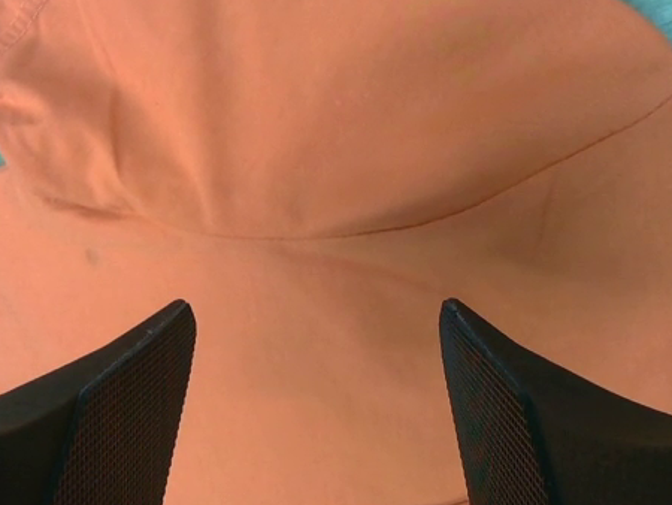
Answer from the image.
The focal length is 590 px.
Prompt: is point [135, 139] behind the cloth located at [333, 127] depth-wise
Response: Yep

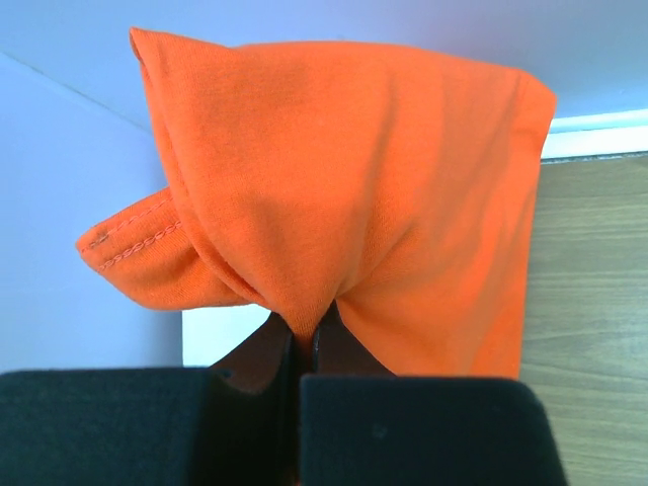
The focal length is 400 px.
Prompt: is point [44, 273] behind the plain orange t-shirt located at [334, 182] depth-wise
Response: Yep

